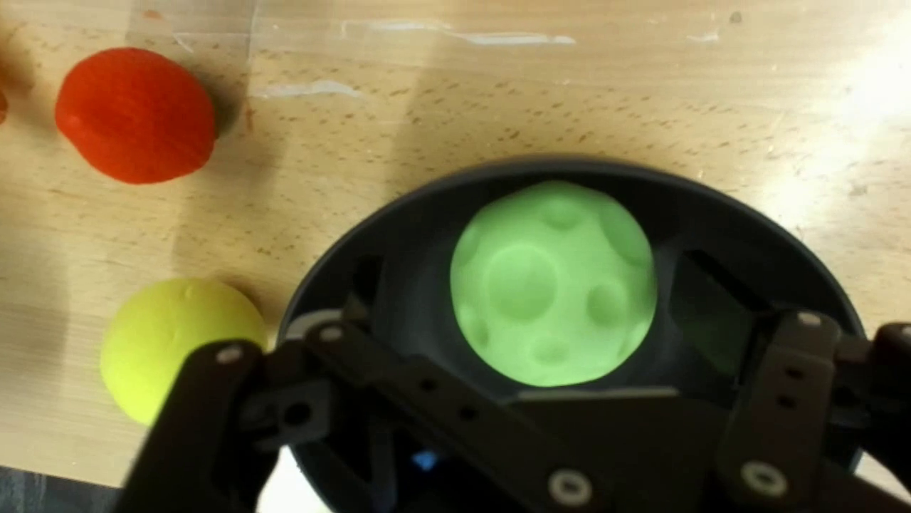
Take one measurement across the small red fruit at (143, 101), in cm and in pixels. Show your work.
Physical span ≈ 4.1 cm
Edge pixels: (111, 177), (163, 56)
Apparent span = √((163 − 111)² + (177 − 56)²) = 132 px
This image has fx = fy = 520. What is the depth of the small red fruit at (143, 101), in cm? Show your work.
Depth = focal length × physical span / apparent span = 520 × 4.1 / 132 = 16.2 cm
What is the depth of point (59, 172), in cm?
21.7
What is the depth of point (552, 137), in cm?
18.2
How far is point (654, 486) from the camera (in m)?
0.07
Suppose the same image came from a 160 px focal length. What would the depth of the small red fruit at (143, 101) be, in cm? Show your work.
Depth = focal length × physical span / apparent span = 160 × 4.1 / 132 = 5.0 cm
